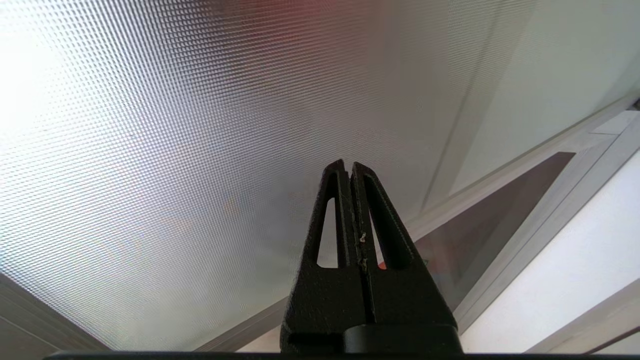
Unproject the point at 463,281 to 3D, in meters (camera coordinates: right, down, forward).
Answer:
(0.330, 0.232, 0.755)

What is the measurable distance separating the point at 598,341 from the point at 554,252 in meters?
0.15

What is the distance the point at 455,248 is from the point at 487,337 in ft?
1.17

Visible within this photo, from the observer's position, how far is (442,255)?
0.68 metres

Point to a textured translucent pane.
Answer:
[175,149]

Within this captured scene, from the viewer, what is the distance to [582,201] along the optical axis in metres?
0.53

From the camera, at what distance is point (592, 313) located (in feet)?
1.69

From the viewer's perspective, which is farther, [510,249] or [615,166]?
[510,249]

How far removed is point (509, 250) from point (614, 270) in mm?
179

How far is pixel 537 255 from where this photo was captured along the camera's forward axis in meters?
0.66

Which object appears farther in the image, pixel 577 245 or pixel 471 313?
pixel 471 313

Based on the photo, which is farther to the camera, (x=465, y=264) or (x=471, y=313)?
(x=471, y=313)

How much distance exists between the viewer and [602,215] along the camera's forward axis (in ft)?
1.66

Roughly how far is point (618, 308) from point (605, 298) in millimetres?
21

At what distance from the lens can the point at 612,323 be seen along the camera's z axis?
1.665 ft

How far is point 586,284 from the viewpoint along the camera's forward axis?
526 millimetres

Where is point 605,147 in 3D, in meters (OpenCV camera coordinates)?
(0.396, -0.048, 0.448)

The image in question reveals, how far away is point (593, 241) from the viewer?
519 millimetres
